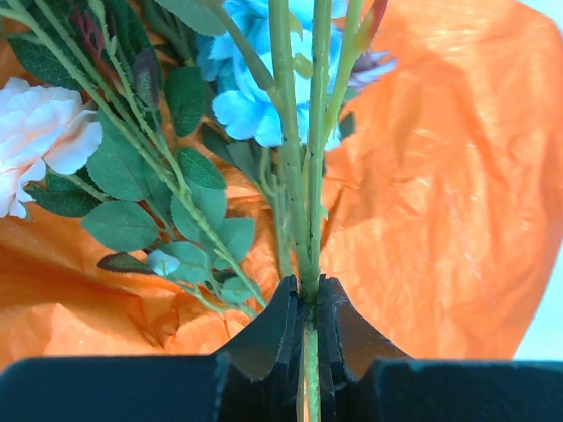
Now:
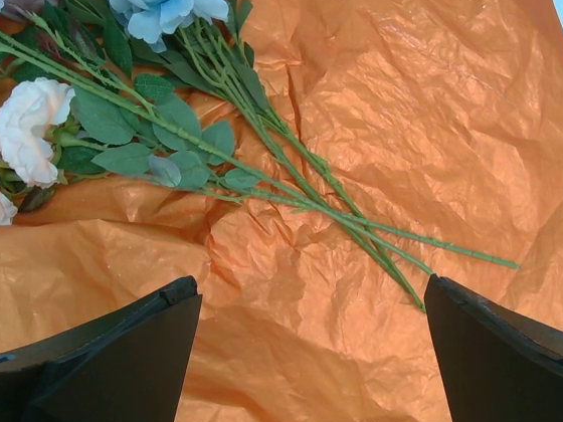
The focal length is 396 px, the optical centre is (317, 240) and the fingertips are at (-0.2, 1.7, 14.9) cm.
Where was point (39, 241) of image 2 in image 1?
out of view
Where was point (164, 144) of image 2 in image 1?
[176, 225]
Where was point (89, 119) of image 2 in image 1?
[99, 156]
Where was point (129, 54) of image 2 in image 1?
[196, 120]
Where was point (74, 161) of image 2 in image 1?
[52, 192]
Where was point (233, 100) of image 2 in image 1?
[274, 208]
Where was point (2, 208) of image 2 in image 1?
out of view
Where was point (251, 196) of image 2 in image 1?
[237, 310]
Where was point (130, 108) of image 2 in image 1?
[158, 170]
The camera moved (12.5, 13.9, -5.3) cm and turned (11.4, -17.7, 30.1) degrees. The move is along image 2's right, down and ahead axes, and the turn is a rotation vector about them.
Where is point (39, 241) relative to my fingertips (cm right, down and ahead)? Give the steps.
Same point in image 1: out of view, so can't triangulate
Depth by eye ≈ 24.0 cm
Right of the camera ≈ -17.1 cm
Down from the camera ≈ 0.1 cm
Offset = (right, down, depth) - fingertips = (-17.1, 0.1, 24.0) - (-0.2, 1.7, 14.9) = (-16.9, -1.6, 9.1) cm
Between the fingers? no
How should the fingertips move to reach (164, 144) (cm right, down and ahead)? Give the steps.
Same point in image 1: (176, 225)
Lens distortion: small
Corrected for the turn = (176, 225) rotated by (-11.4, 17.7, -30.1) degrees = (328, 340)
Shift in y = 340 - 144 = 196 px
Pixels from centre = 340 - 240 = 100 px
Depth = (focal length * move down - pixels from centre * move ahead) / shift = (396 * 13.9 - 100 * (-5.3)) / 196 = (5504.4 - (-530)) / 196 = 6034.4 / 196 = 30.8 cm
Right of the camera ≈ -12.0 cm
Down from the camera ≈ -7.6 cm
Offset = (right, down, depth) - fingertips = (-12.0, -7.6, 30.8) - (-0.2, 1.7, 14.9) = (-11.8, -9.3, 15.9) cm
Between the fingers? no
